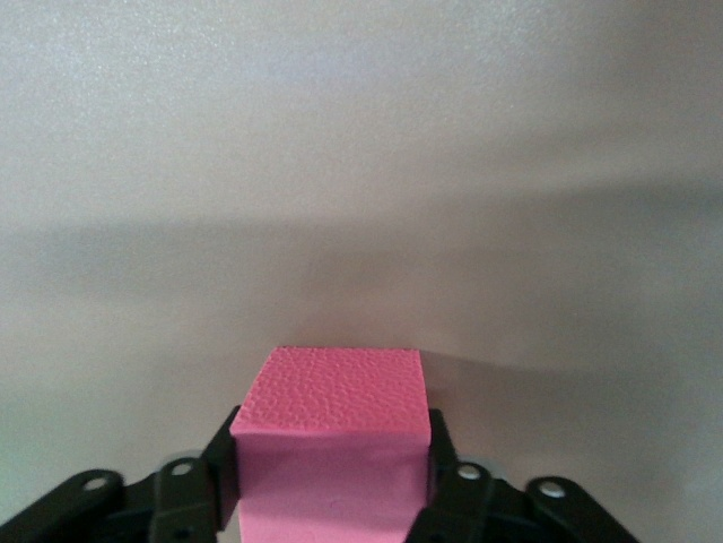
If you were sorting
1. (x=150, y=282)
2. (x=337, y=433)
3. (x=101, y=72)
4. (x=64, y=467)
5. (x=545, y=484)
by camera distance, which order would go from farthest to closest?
1. (x=64, y=467)
2. (x=150, y=282)
3. (x=101, y=72)
4. (x=337, y=433)
5. (x=545, y=484)

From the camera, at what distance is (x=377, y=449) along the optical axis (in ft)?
0.418

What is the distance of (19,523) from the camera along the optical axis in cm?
9.4

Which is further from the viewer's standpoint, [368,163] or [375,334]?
[375,334]

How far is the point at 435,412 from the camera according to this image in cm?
15.2

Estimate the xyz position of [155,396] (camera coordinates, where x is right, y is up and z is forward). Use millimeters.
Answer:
(-93, -53, 193)

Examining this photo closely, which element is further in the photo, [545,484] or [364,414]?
[364,414]

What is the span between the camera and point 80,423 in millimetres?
200

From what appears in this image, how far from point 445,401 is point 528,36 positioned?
0.452ft

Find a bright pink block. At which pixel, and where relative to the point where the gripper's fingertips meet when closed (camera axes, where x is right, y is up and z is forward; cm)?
[330, 436], offset (0.0, 1.6, -3.7)

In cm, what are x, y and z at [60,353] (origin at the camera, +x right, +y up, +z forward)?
(-13.3, -3.4, 18.9)

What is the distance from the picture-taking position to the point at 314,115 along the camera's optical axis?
0.151 metres

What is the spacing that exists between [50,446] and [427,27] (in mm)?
242

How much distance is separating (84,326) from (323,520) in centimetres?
12.9

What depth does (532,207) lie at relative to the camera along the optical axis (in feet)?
0.513

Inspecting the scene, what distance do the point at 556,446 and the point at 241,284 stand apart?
15.0 cm

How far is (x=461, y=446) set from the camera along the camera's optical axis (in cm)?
19.1

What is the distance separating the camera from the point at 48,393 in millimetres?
196
